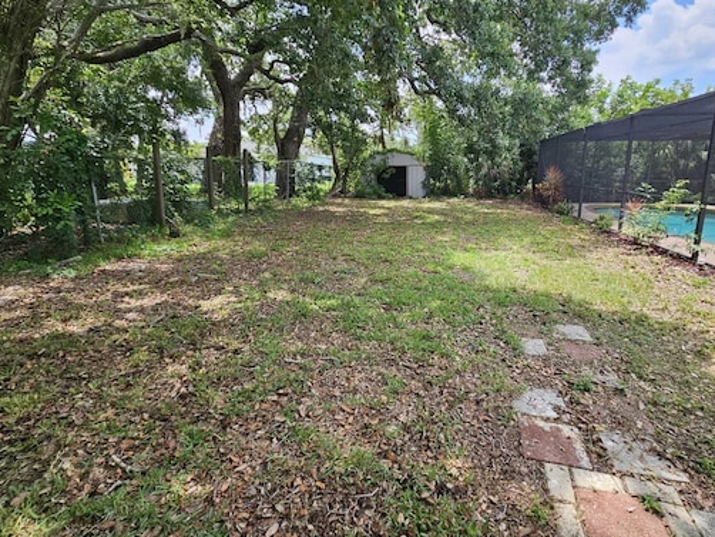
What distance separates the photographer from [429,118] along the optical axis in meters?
14.1

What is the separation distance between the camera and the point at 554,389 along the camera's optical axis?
2187 millimetres

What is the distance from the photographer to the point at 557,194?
9.53 metres

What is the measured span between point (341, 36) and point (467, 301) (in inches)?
171

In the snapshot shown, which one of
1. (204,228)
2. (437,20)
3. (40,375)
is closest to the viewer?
(40,375)

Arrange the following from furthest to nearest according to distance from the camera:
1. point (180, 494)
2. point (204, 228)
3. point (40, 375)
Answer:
point (204, 228)
point (40, 375)
point (180, 494)

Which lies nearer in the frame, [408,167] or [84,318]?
[84,318]

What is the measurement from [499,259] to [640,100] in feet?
63.5

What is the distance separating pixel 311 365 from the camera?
2.47 metres

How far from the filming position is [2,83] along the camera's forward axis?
4.72 metres

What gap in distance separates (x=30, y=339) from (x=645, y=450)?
3711 millimetres

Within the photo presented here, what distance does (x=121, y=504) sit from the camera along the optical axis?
156cm

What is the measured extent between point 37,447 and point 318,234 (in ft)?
16.7

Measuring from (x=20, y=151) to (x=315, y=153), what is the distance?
16692mm

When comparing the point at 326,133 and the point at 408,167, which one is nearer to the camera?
the point at 326,133

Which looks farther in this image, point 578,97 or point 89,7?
point 578,97

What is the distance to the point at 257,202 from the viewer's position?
32.1 feet

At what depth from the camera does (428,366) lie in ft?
8.01

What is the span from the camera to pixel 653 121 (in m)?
5.61

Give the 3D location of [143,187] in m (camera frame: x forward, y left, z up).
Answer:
(5.80, 3.06, 1.20)

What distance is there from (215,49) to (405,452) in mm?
8117

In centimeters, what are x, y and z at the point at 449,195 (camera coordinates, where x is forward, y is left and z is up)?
(1439, -360, 283)

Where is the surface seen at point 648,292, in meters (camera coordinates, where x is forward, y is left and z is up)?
(3.64, -2.97, -0.24)
